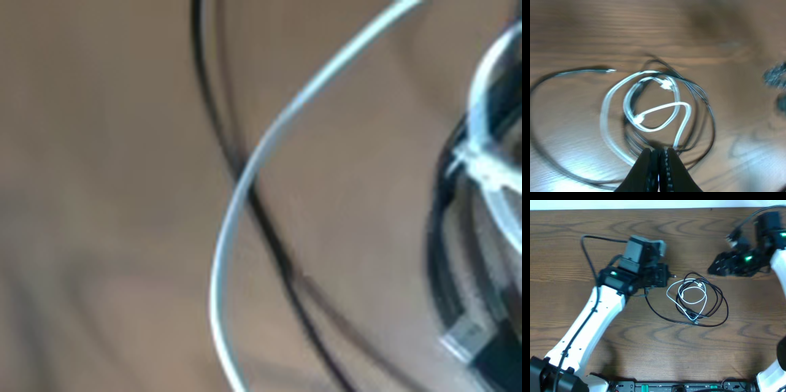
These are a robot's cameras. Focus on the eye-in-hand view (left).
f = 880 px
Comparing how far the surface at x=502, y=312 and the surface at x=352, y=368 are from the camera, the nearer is the surface at x=502, y=312.
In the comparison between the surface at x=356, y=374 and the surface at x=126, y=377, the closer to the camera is the surface at x=356, y=374.
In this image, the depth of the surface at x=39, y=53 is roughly 0.47 m.
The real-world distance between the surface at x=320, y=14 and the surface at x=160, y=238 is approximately 0.14 m.
